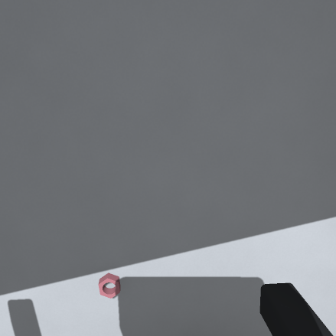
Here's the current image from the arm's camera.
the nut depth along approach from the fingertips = 3.3 centimetres
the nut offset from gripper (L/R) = left by 1.0 centimetres
